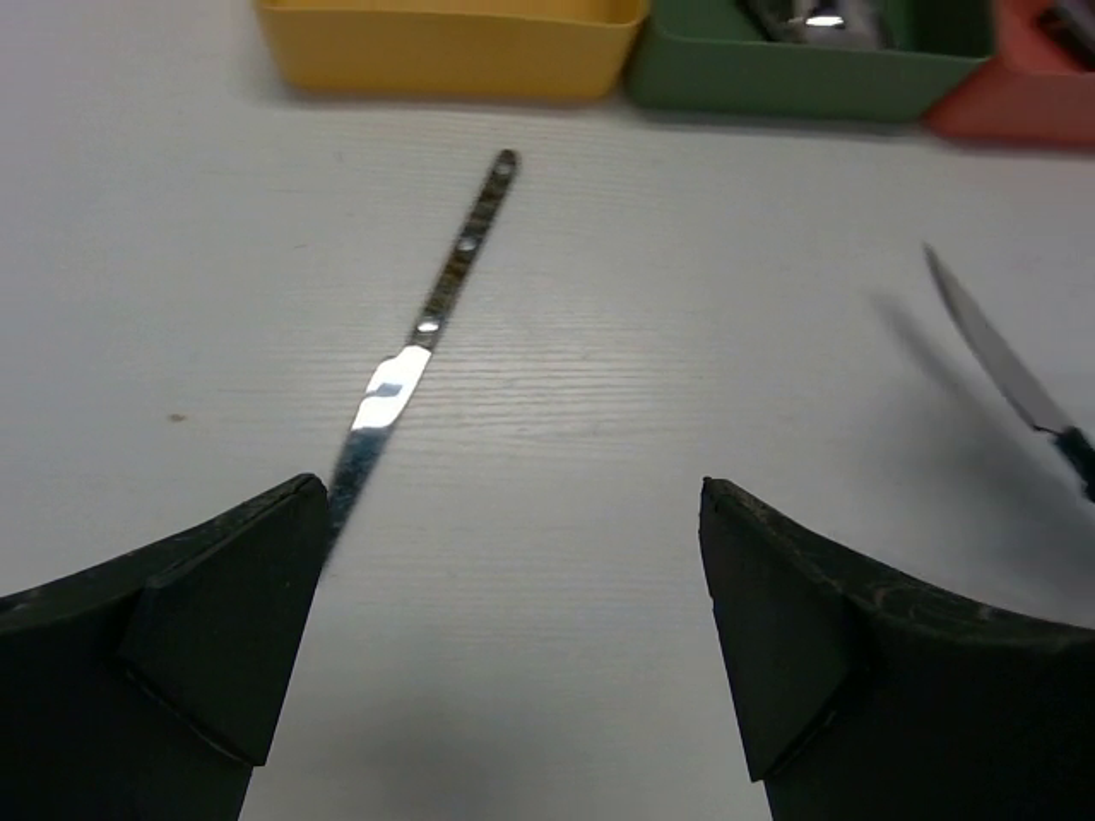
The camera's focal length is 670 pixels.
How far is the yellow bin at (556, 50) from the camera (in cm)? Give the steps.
Physical size ≈ 17.2 cm
Edges: (271, 50), (628, 50)
Size in pixels = 628 − 271 = 357 px
Distance = focal length × physical size / size in pixels = 670 × 17.2 / 357 = 32.3 cm
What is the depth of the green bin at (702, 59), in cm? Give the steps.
Physical size ≈ 17.7 cm
Edges: (632, 61), (982, 61)
Size in pixels = 982 − 632 = 350 px
Distance = focal length × physical size / size in pixels = 670 × 17.7 / 350 = 33.9 cm
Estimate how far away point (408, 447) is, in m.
0.325
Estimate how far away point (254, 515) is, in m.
0.114
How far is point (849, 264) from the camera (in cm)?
37.2
